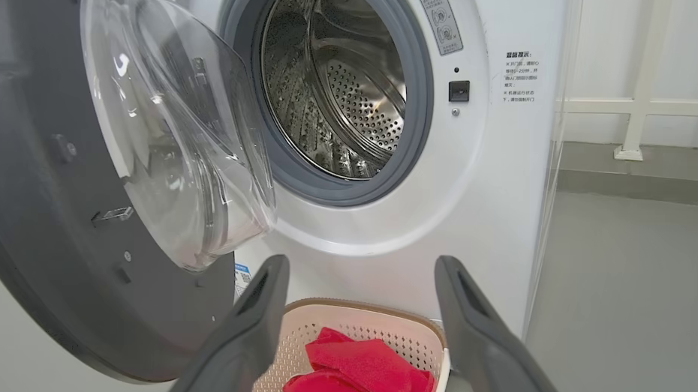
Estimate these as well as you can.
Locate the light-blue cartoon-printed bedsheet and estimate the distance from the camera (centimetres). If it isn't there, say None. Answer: None
Point to the white rail, then give the depth in centimetres. If it isn't there, say None. Answer: (643, 109), 93.5 centimetres
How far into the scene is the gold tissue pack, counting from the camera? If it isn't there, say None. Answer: None
